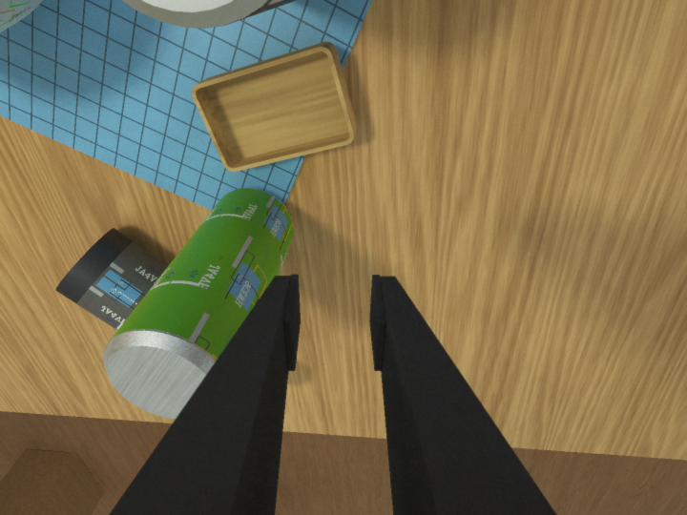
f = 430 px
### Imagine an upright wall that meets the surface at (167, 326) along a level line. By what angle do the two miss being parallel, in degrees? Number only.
0

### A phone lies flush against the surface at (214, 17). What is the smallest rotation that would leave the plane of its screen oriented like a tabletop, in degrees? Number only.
45

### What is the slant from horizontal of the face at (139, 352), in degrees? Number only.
0

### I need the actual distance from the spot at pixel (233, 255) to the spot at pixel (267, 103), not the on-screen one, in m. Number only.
0.089

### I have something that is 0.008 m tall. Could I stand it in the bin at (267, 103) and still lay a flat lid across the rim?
yes

